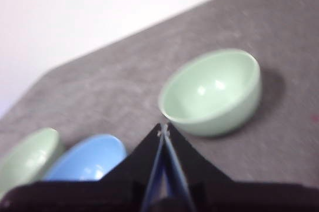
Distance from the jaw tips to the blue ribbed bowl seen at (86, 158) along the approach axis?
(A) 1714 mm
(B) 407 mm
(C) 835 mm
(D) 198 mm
D

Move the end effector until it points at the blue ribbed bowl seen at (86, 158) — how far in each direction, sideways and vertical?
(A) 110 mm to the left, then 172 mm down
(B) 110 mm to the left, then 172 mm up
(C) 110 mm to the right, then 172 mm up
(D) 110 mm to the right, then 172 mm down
A

